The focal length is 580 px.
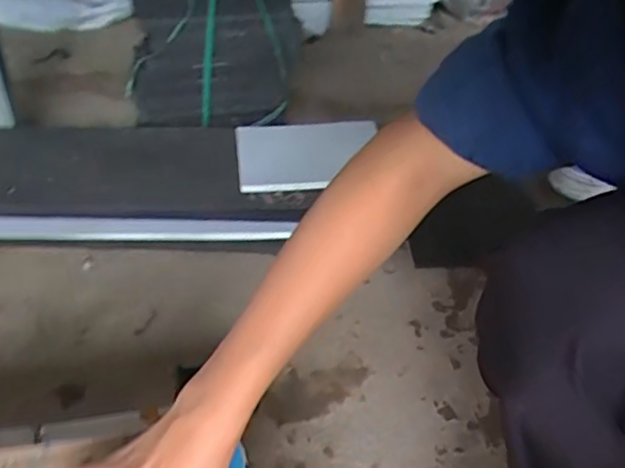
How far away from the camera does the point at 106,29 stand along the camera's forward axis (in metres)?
1.83

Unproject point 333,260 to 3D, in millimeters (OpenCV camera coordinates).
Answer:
(12, 16, 349)

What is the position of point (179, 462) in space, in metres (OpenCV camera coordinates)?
(-0.076, 0.131, 0.333)

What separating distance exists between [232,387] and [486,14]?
1848mm

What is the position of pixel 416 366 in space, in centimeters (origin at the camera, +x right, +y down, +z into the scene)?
(12.8, 16.4, 71.6)

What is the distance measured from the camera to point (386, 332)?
754 millimetres

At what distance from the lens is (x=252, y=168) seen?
3.422 feet

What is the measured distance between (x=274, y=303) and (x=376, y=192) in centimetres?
9.0

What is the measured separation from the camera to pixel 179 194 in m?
1.11

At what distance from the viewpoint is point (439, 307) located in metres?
0.81

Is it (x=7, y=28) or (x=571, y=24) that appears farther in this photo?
(x=7, y=28)

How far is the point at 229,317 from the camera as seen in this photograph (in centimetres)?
76.9

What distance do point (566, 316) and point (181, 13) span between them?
1.01 meters

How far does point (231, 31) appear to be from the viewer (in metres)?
1.09

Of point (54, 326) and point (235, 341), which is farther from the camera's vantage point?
point (54, 326)

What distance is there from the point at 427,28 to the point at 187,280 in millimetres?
1495

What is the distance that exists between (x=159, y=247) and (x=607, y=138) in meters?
0.69

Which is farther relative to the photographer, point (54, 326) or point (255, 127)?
point (255, 127)

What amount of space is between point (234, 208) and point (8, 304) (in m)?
0.33

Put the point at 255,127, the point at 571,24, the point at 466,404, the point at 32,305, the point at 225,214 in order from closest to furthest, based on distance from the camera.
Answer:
1. the point at 571,24
2. the point at 466,404
3. the point at 32,305
4. the point at 225,214
5. the point at 255,127

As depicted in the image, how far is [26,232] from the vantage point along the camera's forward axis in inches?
32.56

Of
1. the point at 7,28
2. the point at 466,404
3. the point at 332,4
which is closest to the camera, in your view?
the point at 466,404

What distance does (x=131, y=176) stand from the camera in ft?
3.39
